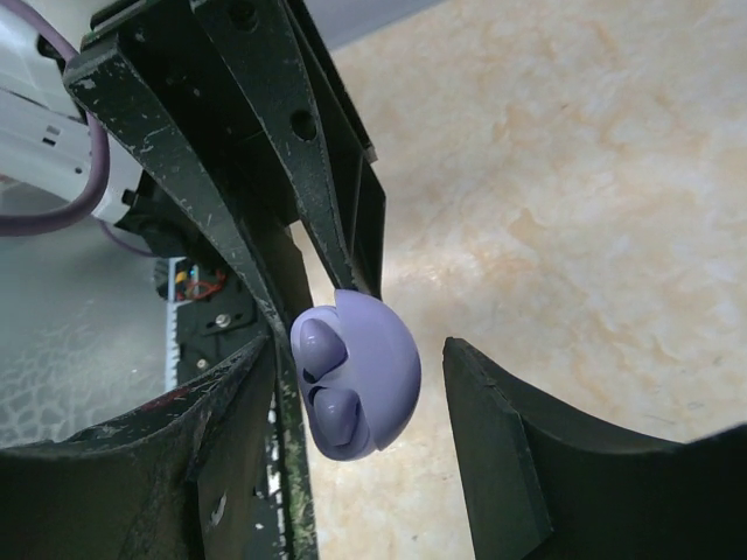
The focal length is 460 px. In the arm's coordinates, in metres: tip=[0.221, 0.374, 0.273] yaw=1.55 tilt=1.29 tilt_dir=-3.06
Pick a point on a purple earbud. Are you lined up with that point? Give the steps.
Purple earbud: at (356, 356)
Going straight down, the gripper lands at: (362, 345)
Offset right in the picture ≈ 0.006 m
Offset up in the picture ≈ -0.009 m
Picture right, in the arm's axes = (cos(yaw), sin(yaw)) = (cos(1.55), sin(1.55)) = (0.021, 1.000)
Picture up, in the arm's axes = (-sin(yaw), cos(yaw)) = (-1.000, 0.021)
Move = offset right × picture right + offset up × picture up = 0.006 × (0.021, 1.000) + (-0.009) × (-1.000, 0.021) = (0.009, 0.006) m
New position = tip + move = (0.221, 0.374) + (0.009, 0.006) = (0.230, 0.380) m
Distance to move = √(0.009² + 0.006²) = 0.011 m
Lined up (within 0.02 m)? 0.011 < 0.02, so yes
